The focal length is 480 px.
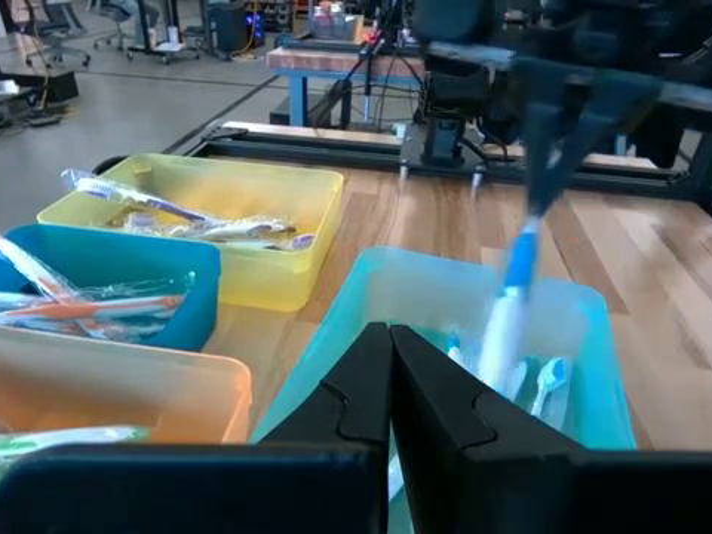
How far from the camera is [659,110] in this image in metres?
0.256

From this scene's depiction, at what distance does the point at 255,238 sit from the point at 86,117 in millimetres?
4232

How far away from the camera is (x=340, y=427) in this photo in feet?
0.205

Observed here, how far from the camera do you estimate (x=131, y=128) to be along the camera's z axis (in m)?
3.750

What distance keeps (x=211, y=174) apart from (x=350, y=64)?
1.273 metres

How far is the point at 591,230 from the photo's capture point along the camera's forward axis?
61.4 centimetres

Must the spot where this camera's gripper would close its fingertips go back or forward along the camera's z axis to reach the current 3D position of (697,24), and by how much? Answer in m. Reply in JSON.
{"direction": "forward", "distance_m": 0.134}

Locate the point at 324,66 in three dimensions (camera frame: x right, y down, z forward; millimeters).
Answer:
(-114, -717, 1714)

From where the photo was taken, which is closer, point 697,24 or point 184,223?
point 697,24

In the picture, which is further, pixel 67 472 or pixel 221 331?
pixel 221 331

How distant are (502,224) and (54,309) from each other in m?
0.500

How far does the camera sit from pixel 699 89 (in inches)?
9.36

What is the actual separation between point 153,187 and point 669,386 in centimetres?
58.0

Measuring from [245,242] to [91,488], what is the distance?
1.535 ft

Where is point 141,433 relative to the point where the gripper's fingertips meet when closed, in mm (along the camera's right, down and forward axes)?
(-141, 84, 184)

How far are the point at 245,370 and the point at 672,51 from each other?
0.931ft

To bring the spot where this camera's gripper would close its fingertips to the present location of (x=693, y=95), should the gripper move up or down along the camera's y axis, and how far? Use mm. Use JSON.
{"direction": "up", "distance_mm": 105}

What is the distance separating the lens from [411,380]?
0.081m

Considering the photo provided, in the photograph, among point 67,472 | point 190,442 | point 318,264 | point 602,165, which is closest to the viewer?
point 67,472

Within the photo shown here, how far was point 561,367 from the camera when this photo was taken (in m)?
0.363

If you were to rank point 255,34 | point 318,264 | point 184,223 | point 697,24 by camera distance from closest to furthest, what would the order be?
point 697,24, point 318,264, point 184,223, point 255,34

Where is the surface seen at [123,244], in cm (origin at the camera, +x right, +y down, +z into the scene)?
(-20.0, -2.0, 40.9)

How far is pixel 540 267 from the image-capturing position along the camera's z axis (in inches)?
21.00

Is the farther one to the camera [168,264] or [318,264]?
[318,264]

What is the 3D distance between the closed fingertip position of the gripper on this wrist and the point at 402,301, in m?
0.332

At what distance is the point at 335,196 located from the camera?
510 mm

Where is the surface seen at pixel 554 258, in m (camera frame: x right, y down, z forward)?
(0.225, -0.009, 0.551)
